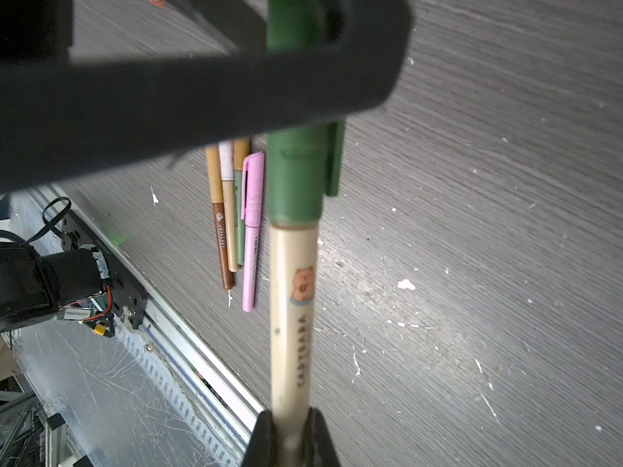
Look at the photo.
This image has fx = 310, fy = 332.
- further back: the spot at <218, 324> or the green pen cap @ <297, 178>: The spot at <218, 324>
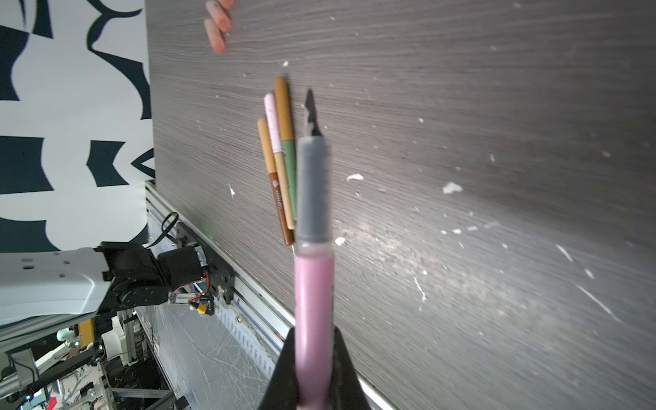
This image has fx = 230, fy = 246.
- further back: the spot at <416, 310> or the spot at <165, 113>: The spot at <165, 113>
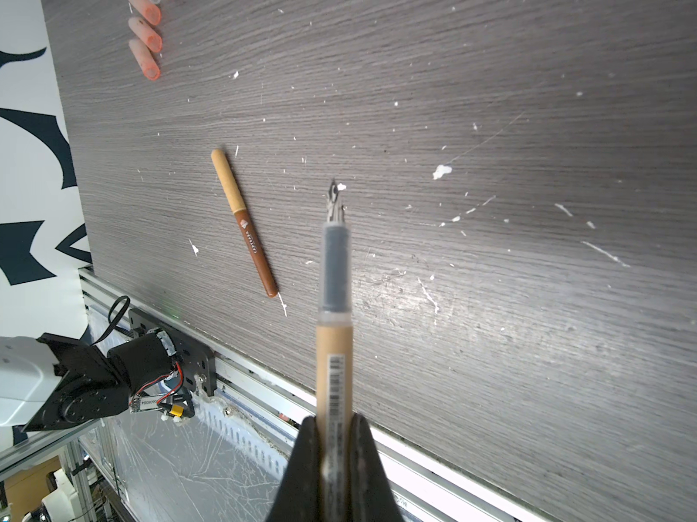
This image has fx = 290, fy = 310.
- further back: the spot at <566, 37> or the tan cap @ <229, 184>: The tan cap @ <229, 184>
